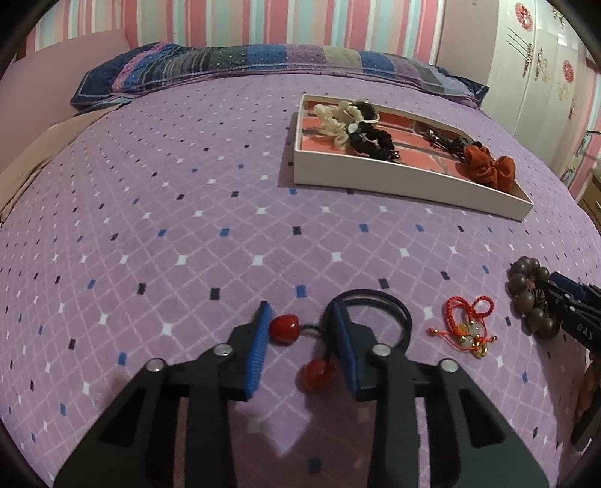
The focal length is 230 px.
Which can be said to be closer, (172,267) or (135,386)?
(135,386)

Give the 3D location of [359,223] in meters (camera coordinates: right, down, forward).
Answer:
(0.046, -0.018, 0.179)

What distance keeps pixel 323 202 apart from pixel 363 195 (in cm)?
4.0

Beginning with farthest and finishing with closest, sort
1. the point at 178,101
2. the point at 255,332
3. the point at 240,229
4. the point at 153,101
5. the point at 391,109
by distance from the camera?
the point at 153,101 > the point at 178,101 > the point at 391,109 > the point at 240,229 > the point at 255,332

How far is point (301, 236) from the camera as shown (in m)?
0.167

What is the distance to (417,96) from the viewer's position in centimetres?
68.9

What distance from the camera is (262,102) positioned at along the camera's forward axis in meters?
0.406

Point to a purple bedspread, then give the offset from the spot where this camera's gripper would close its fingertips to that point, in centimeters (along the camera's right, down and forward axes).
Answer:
(188, 233), offset (-8.6, -4.5, 3.2)

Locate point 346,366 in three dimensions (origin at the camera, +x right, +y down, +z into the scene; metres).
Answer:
(0.017, 0.046, 0.078)

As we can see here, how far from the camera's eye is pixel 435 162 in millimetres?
278

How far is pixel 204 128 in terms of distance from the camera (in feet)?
1.026

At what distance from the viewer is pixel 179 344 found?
0.347 ft

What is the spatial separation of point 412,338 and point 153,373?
130mm

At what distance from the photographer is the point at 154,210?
0.179 metres

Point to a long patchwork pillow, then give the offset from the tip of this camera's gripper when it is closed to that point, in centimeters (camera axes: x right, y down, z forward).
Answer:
(232, 64), offset (-27.8, -77.5, 56.2)

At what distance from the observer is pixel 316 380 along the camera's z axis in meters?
0.094

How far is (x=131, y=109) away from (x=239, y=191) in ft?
2.212

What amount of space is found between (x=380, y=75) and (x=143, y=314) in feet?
3.700

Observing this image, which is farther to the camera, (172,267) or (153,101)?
(153,101)

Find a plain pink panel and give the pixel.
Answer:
(56, 75)

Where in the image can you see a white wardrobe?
[545, 64]
